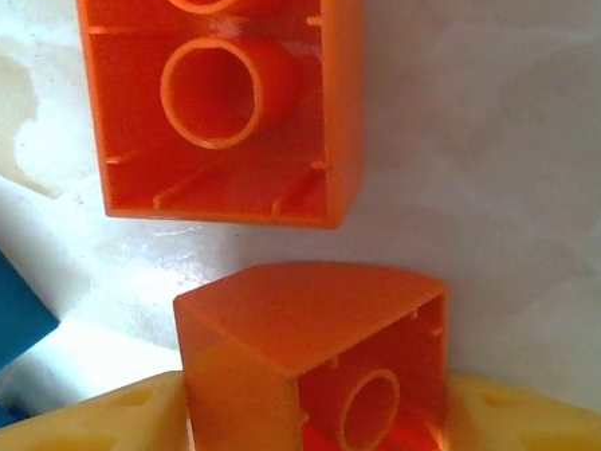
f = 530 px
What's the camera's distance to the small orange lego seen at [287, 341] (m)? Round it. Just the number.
0.07
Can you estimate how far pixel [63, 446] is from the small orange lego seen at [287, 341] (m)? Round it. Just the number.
0.03
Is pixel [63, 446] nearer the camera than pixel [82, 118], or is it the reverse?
pixel [63, 446]
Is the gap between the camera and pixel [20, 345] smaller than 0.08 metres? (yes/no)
No
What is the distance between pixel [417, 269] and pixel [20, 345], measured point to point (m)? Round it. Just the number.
0.08
